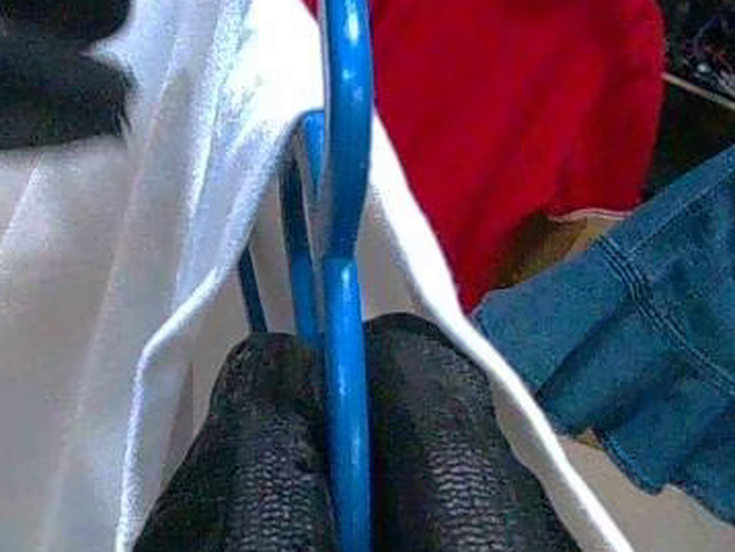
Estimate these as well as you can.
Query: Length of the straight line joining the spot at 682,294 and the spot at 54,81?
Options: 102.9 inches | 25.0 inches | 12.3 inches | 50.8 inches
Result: 25.0 inches
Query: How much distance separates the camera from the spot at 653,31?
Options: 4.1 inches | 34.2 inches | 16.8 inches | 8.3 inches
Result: 34.2 inches
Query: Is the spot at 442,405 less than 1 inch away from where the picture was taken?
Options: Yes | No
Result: No
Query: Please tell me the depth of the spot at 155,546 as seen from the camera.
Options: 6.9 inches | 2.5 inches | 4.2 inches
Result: 2.5 inches
